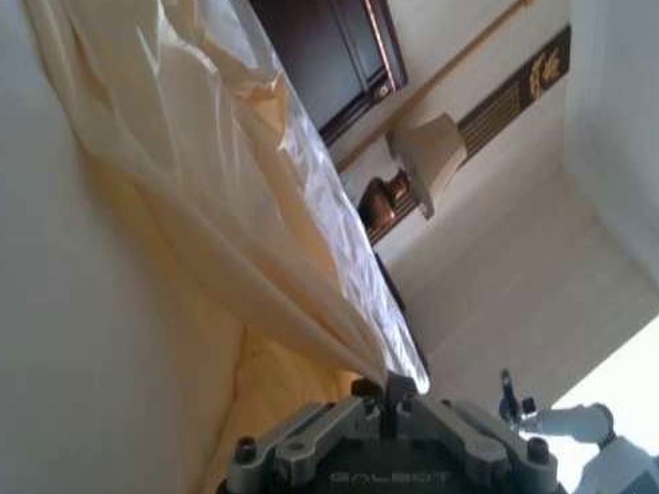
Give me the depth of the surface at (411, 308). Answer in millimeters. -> about 3693 millimeters
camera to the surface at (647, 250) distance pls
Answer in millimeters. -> about 3070 millimeters
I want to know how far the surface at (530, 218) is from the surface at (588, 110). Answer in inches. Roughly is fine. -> about 31 inches
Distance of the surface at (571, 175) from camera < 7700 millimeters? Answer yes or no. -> yes
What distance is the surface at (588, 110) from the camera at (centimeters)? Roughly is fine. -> about 312 centimeters
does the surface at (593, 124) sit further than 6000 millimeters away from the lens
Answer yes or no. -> no
